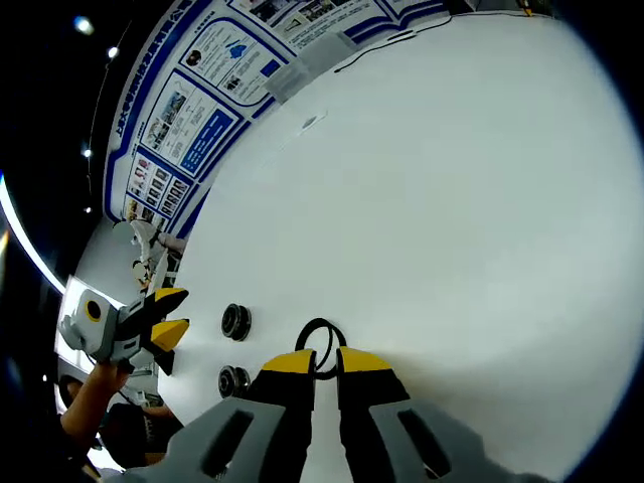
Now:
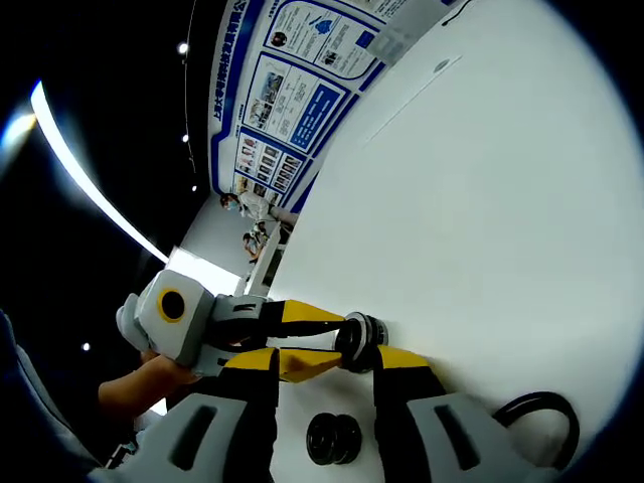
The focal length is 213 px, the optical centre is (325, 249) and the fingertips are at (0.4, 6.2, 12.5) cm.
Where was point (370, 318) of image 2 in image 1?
[241, 307]
